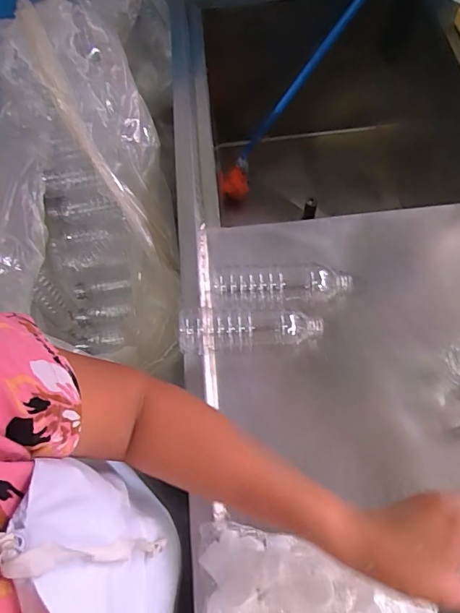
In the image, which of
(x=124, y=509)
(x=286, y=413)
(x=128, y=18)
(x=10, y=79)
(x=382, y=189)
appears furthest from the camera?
(x=382, y=189)

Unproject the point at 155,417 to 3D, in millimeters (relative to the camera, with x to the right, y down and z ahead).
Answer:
(-63, 95, 374)

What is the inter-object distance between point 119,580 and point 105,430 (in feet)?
0.363

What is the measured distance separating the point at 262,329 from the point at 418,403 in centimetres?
21.5

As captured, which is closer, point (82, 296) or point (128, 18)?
point (82, 296)

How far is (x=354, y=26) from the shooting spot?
0.908 m

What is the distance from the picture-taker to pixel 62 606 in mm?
230

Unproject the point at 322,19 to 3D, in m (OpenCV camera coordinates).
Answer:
(0.219, -0.680, 1.039)

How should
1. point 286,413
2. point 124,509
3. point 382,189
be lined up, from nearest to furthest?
point 124,509
point 286,413
point 382,189

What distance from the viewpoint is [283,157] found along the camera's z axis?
1164 millimetres

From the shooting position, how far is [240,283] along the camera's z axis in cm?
56.1

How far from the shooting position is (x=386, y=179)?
117.0cm

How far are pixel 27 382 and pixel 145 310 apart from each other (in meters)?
0.436

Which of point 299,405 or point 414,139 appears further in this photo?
point 414,139

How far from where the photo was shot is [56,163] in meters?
0.780

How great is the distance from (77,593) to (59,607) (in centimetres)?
1.4

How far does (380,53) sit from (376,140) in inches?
9.27

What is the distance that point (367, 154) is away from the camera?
1155mm

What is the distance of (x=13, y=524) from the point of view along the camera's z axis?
0.724ft

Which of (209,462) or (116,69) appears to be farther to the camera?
(116,69)

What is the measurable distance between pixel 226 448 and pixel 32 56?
0.659 m

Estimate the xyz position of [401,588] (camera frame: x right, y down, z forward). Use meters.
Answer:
(0.124, 0.203, 0.316)

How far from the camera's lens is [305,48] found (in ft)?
3.924
